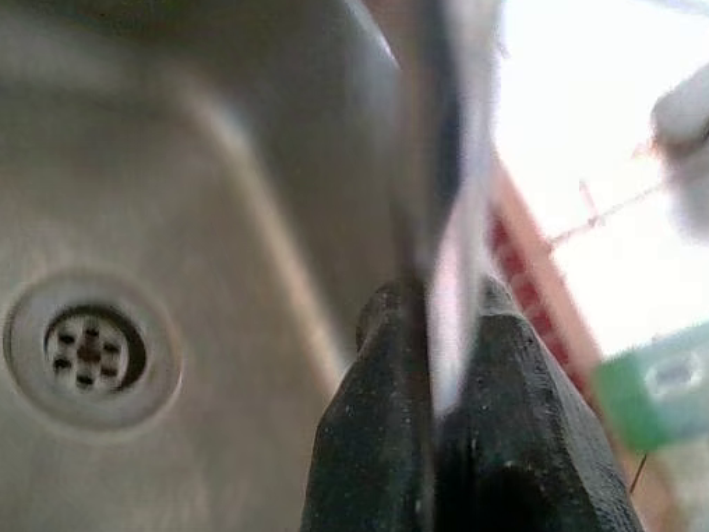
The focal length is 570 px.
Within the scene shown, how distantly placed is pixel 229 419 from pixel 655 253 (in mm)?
288

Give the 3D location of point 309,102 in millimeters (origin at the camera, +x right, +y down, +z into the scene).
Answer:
(-30, -111, 381)

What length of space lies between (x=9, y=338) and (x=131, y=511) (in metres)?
0.10

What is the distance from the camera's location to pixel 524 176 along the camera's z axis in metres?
0.39

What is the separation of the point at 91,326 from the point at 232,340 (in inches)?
3.30

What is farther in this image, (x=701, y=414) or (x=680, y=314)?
(x=680, y=314)

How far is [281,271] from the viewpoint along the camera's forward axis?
1.294 feet

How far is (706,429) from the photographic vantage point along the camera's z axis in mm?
286

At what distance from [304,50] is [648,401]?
0.993 feet

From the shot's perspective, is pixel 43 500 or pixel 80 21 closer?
pixel 43 500

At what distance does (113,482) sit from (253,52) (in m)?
0.28

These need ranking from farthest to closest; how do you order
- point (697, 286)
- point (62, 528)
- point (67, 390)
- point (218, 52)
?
point (218, 52), point (697, 286), point (67, 390), point (62, 528)

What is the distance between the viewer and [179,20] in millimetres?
366

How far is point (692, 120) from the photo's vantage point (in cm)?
27.7

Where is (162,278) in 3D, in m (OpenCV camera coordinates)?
(-0.116, 0.007, 0.344)

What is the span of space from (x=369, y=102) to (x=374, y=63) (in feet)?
0.08

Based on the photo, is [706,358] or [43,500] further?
[706,358]

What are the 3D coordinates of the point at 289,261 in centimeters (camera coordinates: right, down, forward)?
(-4.5, -0.3, 39.5)

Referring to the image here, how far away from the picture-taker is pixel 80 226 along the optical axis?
1.058 feet

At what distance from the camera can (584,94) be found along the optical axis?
1.211ft

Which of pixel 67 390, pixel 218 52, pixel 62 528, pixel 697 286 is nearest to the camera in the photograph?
pixel 62 528

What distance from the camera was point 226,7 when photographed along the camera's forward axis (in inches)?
14.28

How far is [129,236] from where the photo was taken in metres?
0.34
